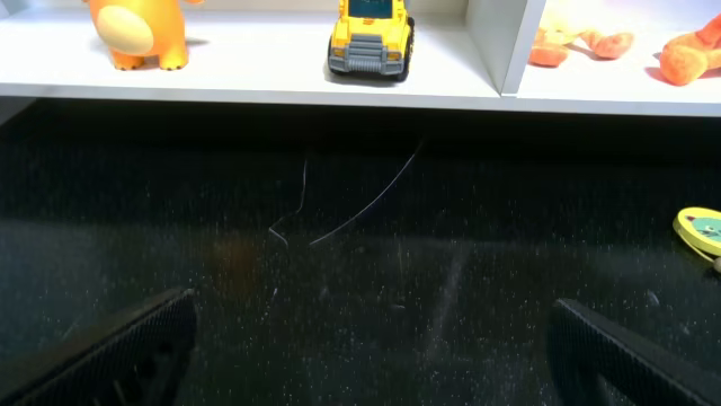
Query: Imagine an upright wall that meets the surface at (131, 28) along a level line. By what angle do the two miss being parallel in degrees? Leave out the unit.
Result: 2
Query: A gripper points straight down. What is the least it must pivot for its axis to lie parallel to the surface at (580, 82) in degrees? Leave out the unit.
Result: 89
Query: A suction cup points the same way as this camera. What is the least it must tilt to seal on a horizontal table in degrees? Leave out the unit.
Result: 47
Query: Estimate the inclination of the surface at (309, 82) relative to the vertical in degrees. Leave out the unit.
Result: 88
